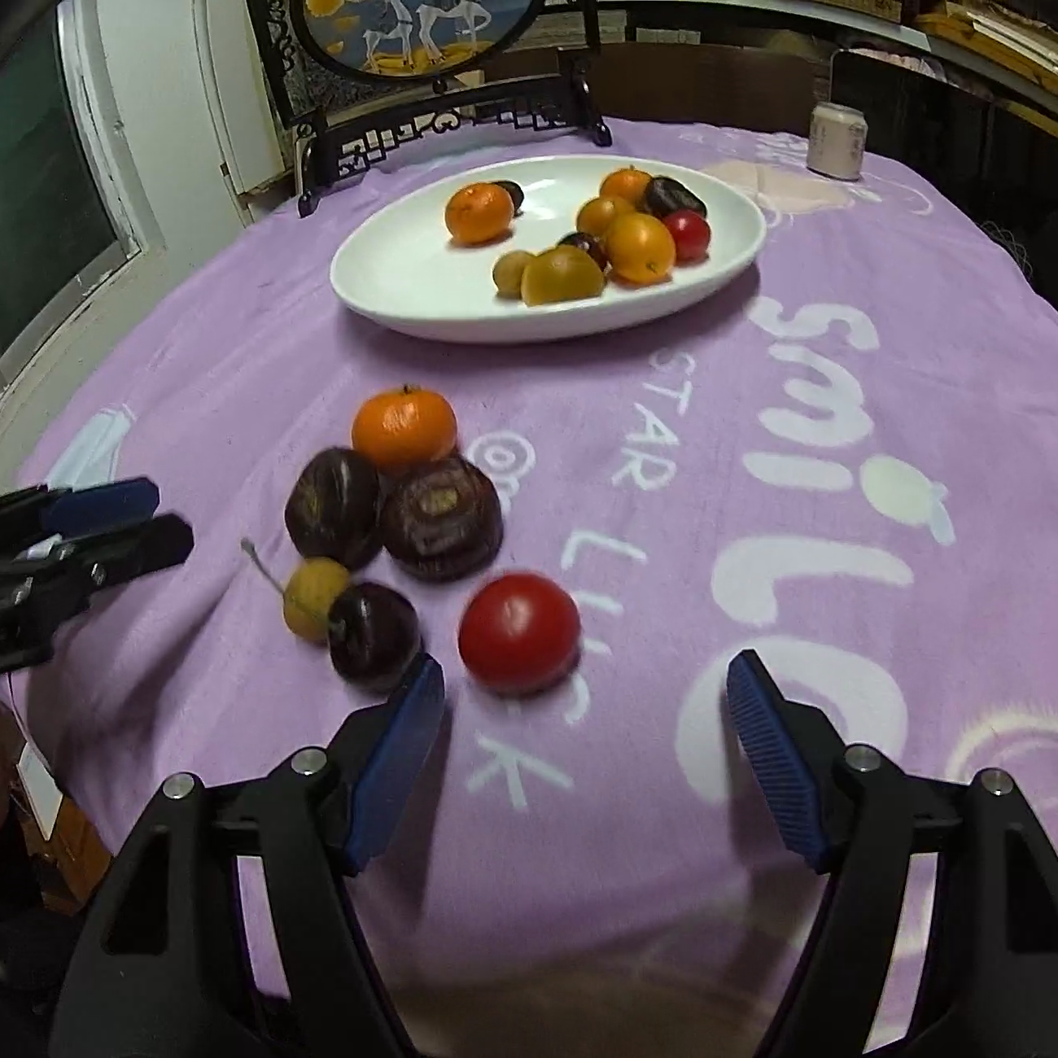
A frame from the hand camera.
what is distance between the red tomato located at (520, 633) and the small yellow fruit located at (316, 596)
6.4 centimetres
what is distance between the round painted screen located at (441, 114) and the small jar located at (839, 139)
46.9 centimetres
What is the depth value of the dark plum?
12.0 centimetres
Camera distance of the small jar?
35.7 centimetres
To grasp the red tomato, what opening width is needed?
3.2 centimetres
